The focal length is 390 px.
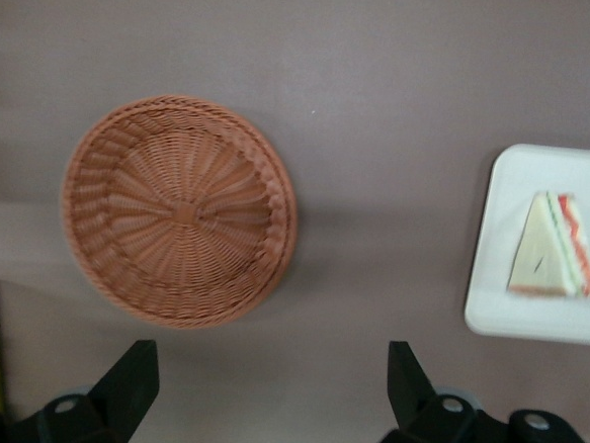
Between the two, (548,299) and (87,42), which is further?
(548,299)

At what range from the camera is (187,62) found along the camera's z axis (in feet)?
1.641

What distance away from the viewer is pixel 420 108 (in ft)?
1.646

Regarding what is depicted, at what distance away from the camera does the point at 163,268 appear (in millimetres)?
546

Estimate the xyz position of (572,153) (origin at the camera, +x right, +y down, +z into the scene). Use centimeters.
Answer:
(36.5, -9.0, 50.4)

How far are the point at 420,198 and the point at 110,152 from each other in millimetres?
407

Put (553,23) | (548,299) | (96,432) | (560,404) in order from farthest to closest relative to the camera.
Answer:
(560,404) > (548,299) > (553,23) > (96,432)

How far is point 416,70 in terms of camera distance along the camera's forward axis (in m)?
0.492

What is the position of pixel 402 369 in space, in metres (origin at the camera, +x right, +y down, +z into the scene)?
(0.034, 0.047, 0.123)

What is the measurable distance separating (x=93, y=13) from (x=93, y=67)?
0.063 m

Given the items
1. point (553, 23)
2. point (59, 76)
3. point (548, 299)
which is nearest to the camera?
point (553, 23)

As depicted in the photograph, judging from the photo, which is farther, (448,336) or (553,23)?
(448,336)

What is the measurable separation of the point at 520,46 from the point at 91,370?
29.52 inches

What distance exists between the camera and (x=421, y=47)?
0.486 meters

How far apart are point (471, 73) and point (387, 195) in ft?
0.612

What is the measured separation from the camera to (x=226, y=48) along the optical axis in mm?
495

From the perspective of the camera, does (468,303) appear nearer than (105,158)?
No

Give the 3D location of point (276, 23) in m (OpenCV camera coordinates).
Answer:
(-0.022, -0.246, 0.487)

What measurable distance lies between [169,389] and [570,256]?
585 millimetres

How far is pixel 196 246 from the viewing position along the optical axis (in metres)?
0.538

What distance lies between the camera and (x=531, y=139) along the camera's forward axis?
504mm

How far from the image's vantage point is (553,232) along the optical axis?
516 millimetres

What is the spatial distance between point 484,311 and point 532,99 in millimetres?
293
